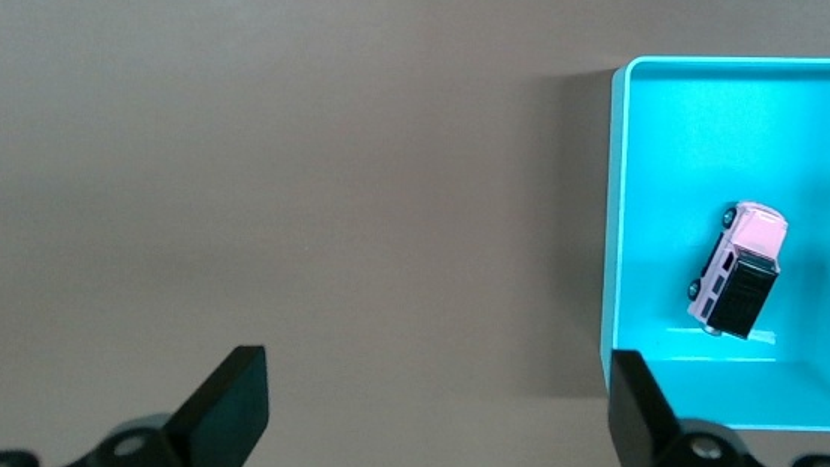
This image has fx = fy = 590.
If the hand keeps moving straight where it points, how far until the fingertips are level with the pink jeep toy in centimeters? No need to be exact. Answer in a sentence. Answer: That'd be 33 centimetres.
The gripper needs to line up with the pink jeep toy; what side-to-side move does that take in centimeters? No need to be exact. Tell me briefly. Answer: Looks like 23 centimetres to the right.
